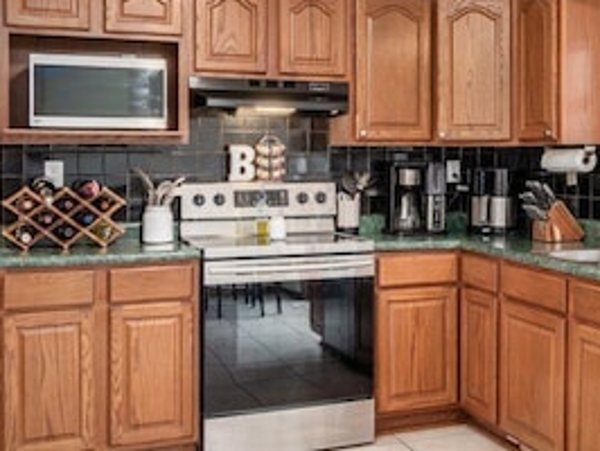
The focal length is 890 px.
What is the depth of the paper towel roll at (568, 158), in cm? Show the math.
Edge pixels: (540, 161), (597, 160)
Physical size ≈ 26.5 cm
Size in pixels = √((597 − 540)² + (161 − 160)²) = 57 px
Distance from the camera = focal length × physical size / size in pixels = 890 × 26.5 / 57 = 413.8 cm
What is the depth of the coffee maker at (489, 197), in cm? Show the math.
Edge pixels: (493, 167), (492, 234)
Physical size ≈ 34.2 cm
Size in pixels = √((493 − 492)² + (234 − 167)²) = 67 px
Distance from the camera = focal length × physical size / size in pixels = 890 × 34.2 / 67 = 454.3 cm
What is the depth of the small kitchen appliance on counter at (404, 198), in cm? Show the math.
Edge pixels: (406, 162), (407, 234)
Physical size ≈ 36.7 cm
Size in pixels = √((407 − 406)² + (234 − 162)²) = 72 px
Distance from the camera = focal length × physical size / size in pixels = 890 × 36.7 / 72 = 453.7 cm
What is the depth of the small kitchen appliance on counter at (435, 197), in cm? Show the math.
Edge pixels: (436, 161), (436, 234)
Physical size ≈ 37.0 cm
Size in pixels = 234 − 161 = 73 px
Distance from the camera = focal length × physical size / size in pixels = 890 × 37.0 / 73 = 451.1 cm
